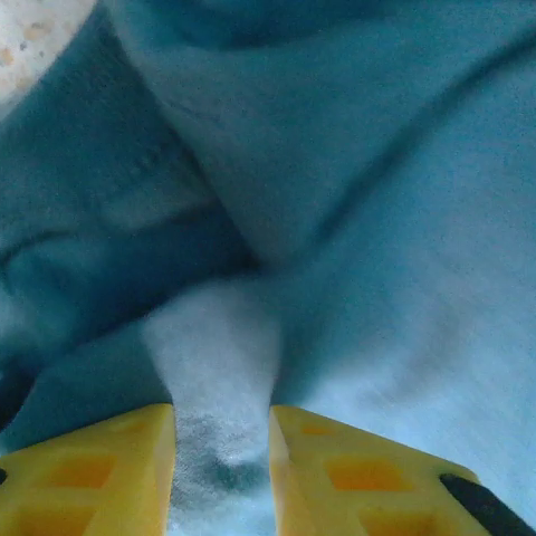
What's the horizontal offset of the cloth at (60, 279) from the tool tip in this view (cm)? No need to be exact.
left: 3

